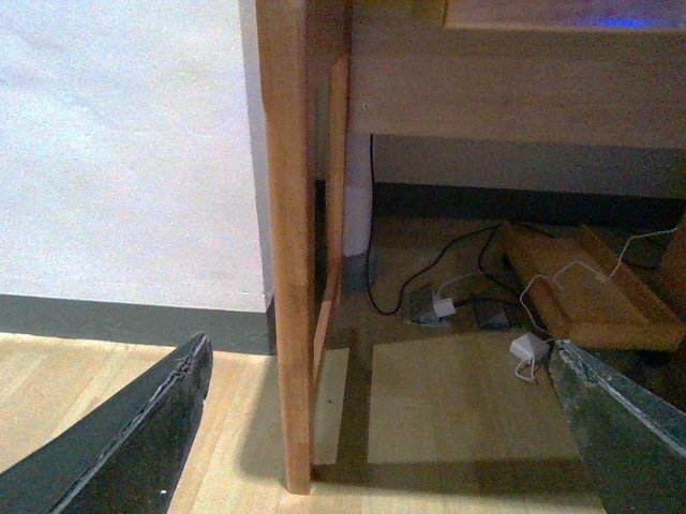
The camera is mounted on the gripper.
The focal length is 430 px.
between the spot at <306, 78> and the spot at <103, 317> which is further from camera
=> spot at <103, 317>
between the spot at <364, 276> and the spot at <243, 255> which is further from camera
=> spot at <364, 276>
between the spot at <59, 331> and the spot at <284, 180> which is further from camera
=> spot at <59, 331>
